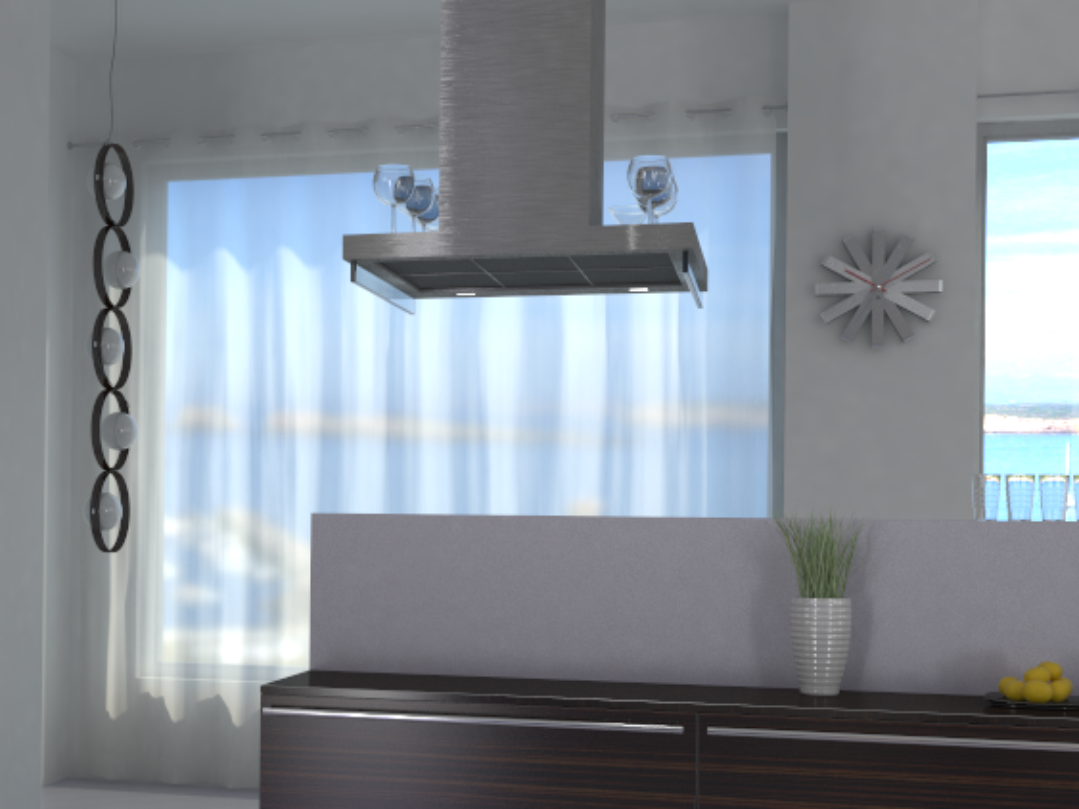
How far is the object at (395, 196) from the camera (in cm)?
500.6
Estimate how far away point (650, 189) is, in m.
4.78
